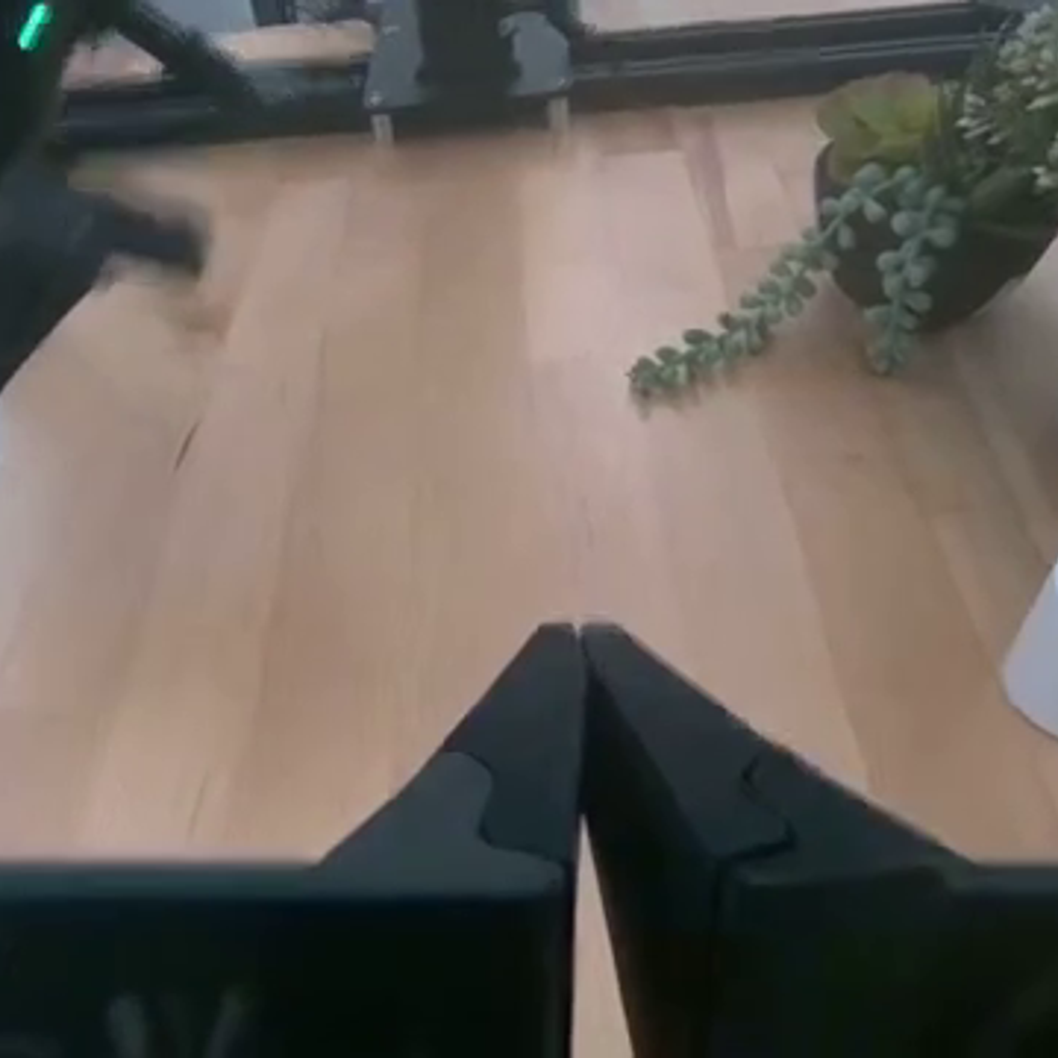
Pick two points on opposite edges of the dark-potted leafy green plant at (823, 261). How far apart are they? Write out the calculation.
Real size ≈ 15.1 cm
Endpoints: (639, 396), (983, 145)
Apparent size = √((983 − 639)² + (396 − 145)²) = 426 px
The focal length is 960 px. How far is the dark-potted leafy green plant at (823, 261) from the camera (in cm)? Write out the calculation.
Distance = focal length × real size ÷ apparent size = 960 × 15.1 ÷ 426 = 34.0 cm
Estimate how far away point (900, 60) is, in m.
0.56
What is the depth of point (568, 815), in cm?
6.5
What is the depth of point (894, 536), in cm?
33.7
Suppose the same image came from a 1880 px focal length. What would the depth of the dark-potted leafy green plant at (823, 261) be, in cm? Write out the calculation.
Distance = focal length × real size ÷ apparent size = 1880 × 15.1 ÷ 426 = 66.6 cm
